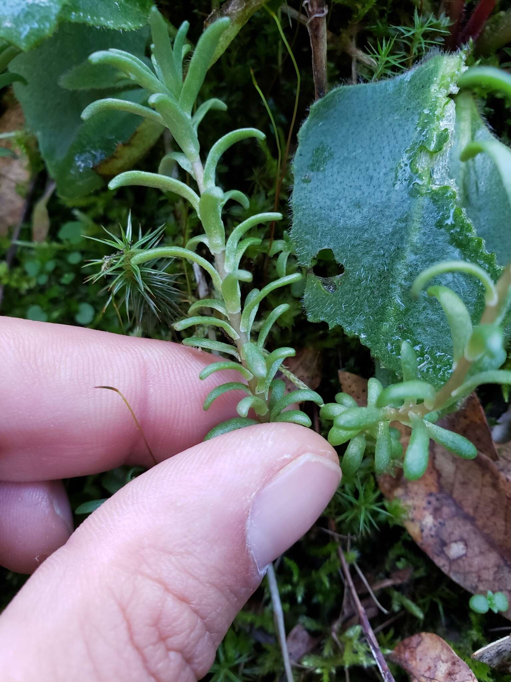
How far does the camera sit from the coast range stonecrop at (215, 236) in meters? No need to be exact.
~0.09 meters.
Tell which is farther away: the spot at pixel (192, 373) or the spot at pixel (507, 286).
The spot at pixel (192, 373).
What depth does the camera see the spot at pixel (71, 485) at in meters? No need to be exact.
~0.13 meters.
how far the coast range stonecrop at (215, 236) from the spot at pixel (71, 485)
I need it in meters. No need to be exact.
~0.06 meters.
